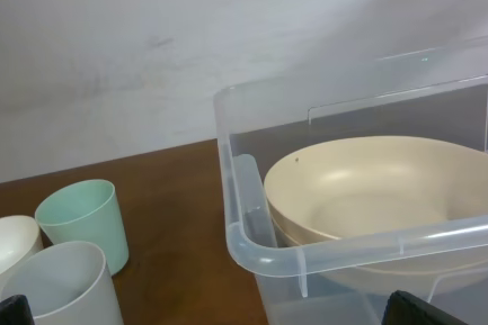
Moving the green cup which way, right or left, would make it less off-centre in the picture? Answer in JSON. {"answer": "right"}
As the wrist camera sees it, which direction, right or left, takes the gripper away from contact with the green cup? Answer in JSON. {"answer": "right"}
